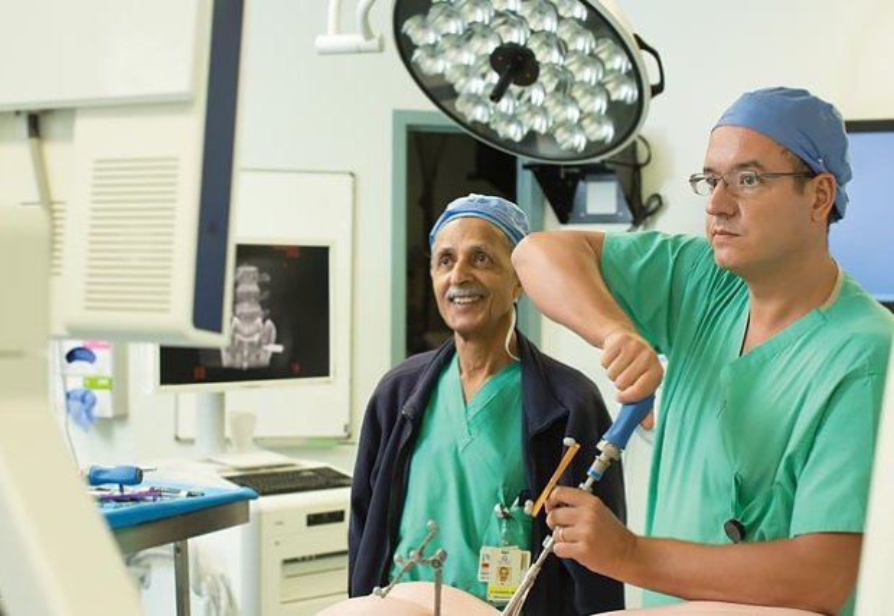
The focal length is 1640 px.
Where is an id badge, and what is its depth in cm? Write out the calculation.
Location: (502, 570)
Opposite edges: (495, 603), (509, 546)
Size in the image = sqrt((509 - 495)^2 + (603 - 546)^2) = 59 px
Real size: about 9.0 cm
Distance from the camera = focal length * real size / size in the image = 1640 * 9.0 / 59 = 250.2 cm
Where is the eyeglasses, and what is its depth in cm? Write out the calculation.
Location: (738, 181)
Opposite edges: (689, 185), (813, 175)
Size in the image = sqrt((813 - 689)^2 + (185 - 175)^2) = 124 px
Real size: about 16.1 cm
Distance from the camera = focal length * real size / size in the image = 1640 * 16.1 / 124 = 212.9 cm
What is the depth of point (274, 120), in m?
4.640
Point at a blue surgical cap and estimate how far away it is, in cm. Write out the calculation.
Location: (798, 130)
Opposite edges: (746, 93), (850, 169)
Size in the image = sqrt((850 - 746)^2 + (169 - 93)^2) = 129 px
Real size: about 16.8 cm
Distance from the camera = focal length * real size / size in the image = 1640 * 16.8 / 129 = 213.6 cm
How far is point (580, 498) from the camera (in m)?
2.000
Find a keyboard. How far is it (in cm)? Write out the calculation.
Location: (291, 481)
Opposite edges: (227, 479), (349, 479)
Size in the image = 349 - 227 = 122 px
Real size: about 27.4 cm
Distance from the camera = focal length * real size / size in the image = 1640 * 27.4 / 122 = 368.3 cm
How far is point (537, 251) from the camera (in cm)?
230.1
